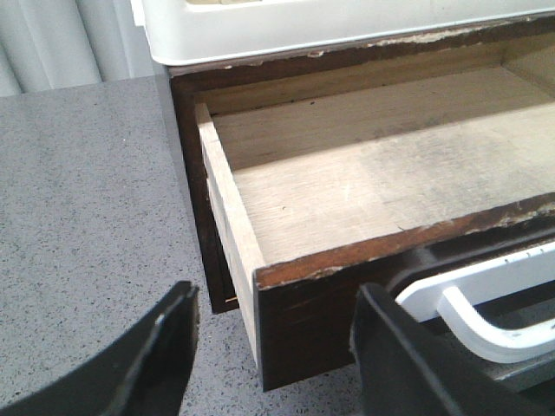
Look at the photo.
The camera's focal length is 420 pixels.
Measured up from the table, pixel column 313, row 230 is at 11.4 centimeters.
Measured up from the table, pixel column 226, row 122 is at 13.4 centimeters.
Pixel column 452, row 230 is 18.7 centimeters above the table.
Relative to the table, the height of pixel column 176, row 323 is 22.6 centimeters.
